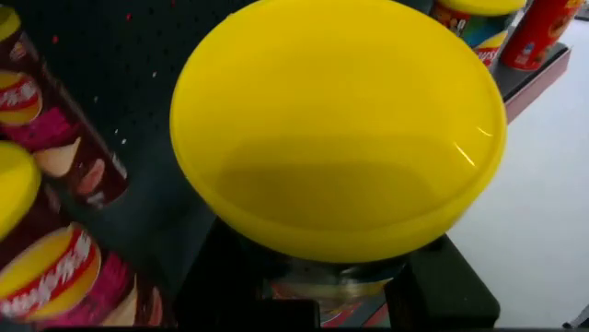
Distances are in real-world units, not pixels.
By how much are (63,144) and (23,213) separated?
0.724 ft

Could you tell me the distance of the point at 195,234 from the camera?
33.1cm

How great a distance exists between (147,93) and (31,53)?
0.145 metres

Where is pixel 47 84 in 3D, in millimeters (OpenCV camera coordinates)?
(-226, -82, 262)

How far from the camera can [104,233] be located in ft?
1.095

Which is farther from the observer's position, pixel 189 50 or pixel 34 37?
pixel 189 50

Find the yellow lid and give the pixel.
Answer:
(336,124)

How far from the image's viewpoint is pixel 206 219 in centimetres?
34.3

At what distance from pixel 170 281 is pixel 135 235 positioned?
0.250 ft

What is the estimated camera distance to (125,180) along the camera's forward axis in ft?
1.225

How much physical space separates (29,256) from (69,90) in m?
0.293

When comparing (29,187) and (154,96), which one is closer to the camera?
(29,187)

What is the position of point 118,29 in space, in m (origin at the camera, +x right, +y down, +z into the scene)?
(-0.203, -0.165, 0.330)

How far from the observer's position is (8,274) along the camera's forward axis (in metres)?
0.117

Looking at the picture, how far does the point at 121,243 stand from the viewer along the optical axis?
325 mm

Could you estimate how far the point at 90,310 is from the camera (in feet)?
0.528

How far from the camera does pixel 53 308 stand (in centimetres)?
14.1

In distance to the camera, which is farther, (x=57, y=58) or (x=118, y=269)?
(x=57, y=58)
